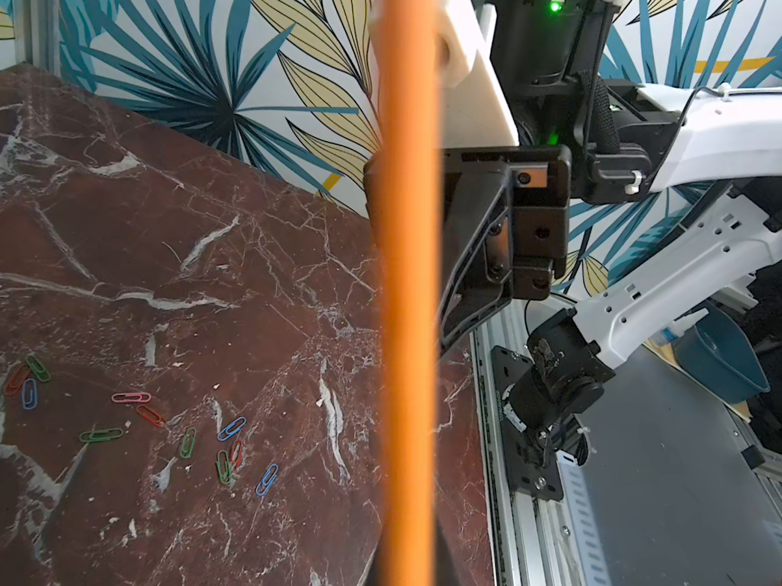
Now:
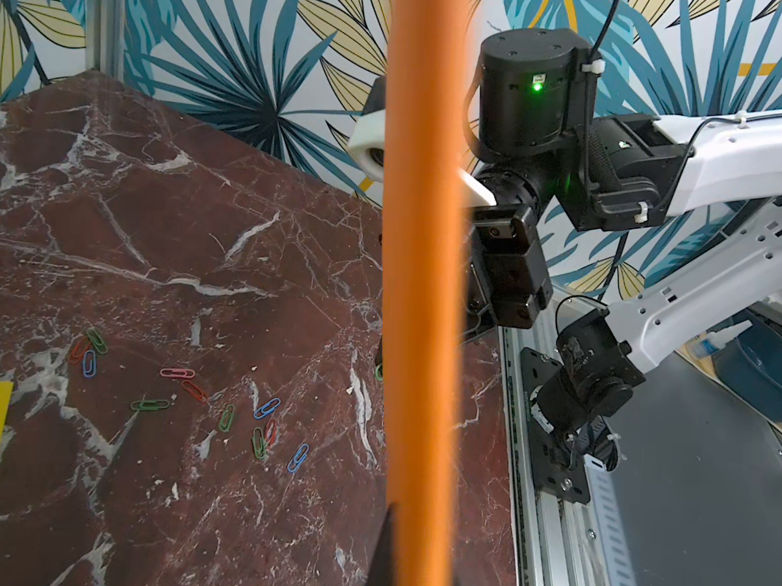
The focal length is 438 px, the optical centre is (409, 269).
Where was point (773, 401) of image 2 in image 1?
[728, 384]
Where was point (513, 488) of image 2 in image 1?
[489, 491]
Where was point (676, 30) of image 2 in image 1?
[636, 28]
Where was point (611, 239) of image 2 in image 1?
[579, 231]
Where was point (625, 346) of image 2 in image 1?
[594, 346]
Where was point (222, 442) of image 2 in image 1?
[184, 470]
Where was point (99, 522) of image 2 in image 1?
[46, 571]
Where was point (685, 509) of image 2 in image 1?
[652, 497]
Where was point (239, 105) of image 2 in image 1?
[191, 101]
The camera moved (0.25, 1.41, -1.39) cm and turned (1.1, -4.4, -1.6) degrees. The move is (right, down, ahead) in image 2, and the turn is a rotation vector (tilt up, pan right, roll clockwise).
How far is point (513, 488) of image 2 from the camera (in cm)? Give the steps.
Match in image 1: (489, 491)
Lens distortion: small, but non-square pixels can throw off triangulation
Estimated depth ≈ 47.6 cm
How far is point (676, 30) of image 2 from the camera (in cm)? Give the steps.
Match in image 1: (636, 28)
Lens distortion: small, but non-square pixels can throw off triangulation
Estimated depth ≈ 58.5 cm
